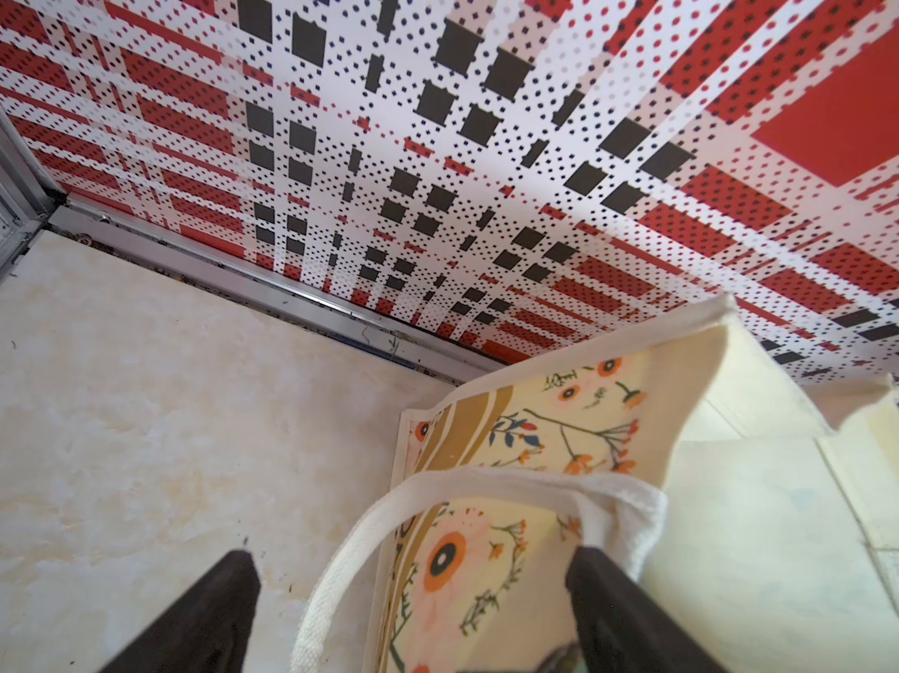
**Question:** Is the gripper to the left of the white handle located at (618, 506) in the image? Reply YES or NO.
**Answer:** YES

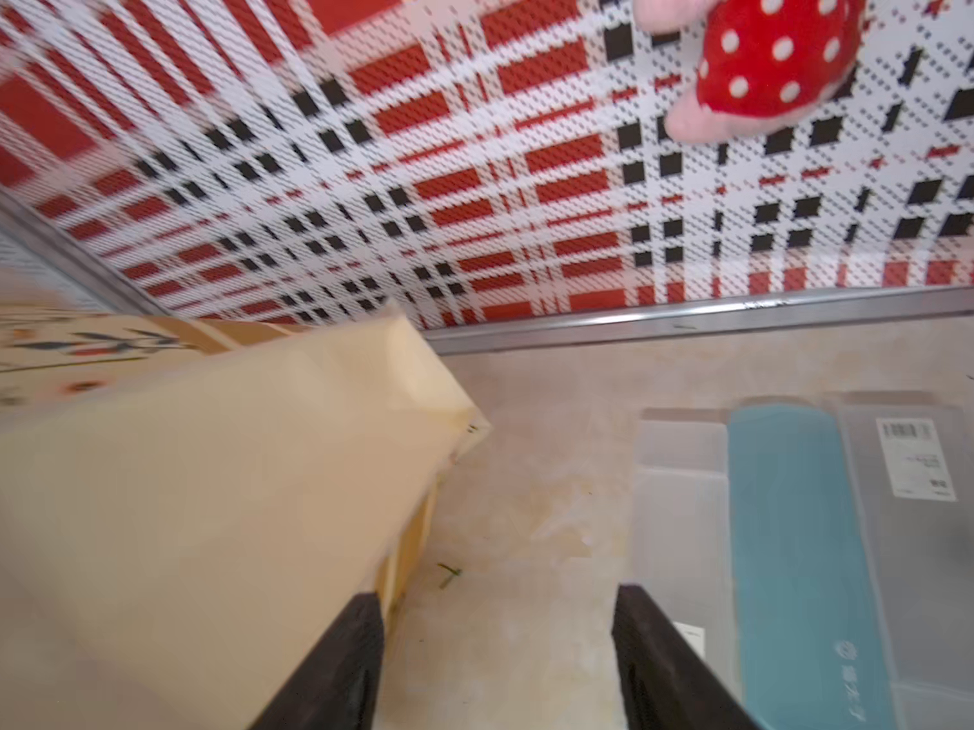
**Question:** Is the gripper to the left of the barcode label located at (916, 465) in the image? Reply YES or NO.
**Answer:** YES

